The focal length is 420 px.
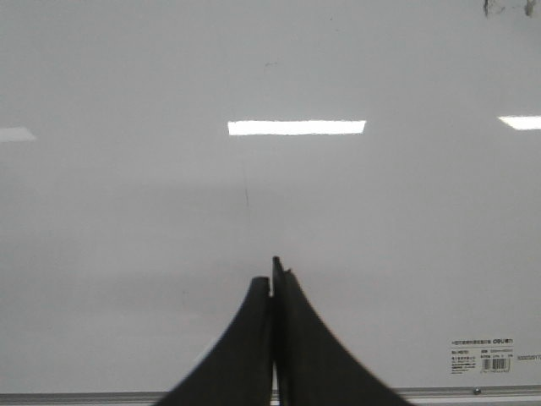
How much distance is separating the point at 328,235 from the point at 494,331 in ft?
0.52

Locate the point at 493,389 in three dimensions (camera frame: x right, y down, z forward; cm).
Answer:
(18.8, 16.3, 35.0)

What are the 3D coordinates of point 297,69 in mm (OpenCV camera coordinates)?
(21, -89, 301)

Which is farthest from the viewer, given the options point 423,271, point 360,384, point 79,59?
point 423,271

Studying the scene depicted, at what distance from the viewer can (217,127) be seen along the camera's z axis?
11.96 inches

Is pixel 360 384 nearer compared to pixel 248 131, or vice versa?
pixel 360 384

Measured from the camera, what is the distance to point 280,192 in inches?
12.18

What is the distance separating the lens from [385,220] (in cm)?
31.4

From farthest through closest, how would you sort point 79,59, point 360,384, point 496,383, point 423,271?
1. point 496,383
2. point 423,271
3. point 79,59
4. point 360,384

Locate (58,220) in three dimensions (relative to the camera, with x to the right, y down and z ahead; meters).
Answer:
(-0.156, 0.020, 0.312)

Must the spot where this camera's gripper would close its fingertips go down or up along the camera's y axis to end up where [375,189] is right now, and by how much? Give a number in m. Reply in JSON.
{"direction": "up", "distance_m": 0.034}

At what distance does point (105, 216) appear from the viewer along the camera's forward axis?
0.31 metres

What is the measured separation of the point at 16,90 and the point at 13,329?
7.09 inches

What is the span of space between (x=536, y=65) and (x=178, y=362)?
34.8 centimetres

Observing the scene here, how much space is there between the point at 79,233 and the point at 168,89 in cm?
12.7

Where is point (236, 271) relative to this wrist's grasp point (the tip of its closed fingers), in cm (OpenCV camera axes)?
(-2.7, 2.7, 20.1)

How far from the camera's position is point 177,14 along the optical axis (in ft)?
0.97

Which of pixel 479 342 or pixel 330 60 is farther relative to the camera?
pixel 479 342

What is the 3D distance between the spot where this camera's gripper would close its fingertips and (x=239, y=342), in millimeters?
38

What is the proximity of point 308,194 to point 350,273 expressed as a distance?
7.0cm

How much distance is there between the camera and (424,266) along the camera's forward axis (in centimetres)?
32.1

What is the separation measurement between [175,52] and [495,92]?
0.23 m

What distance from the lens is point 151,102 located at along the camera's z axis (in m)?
0.30

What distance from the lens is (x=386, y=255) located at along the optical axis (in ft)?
1.04

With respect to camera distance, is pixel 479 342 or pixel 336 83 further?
pixel 479 342

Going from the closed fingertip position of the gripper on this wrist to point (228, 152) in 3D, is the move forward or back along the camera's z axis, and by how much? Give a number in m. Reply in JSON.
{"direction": "forward", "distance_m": 0.189}

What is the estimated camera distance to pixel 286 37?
11.76 inches
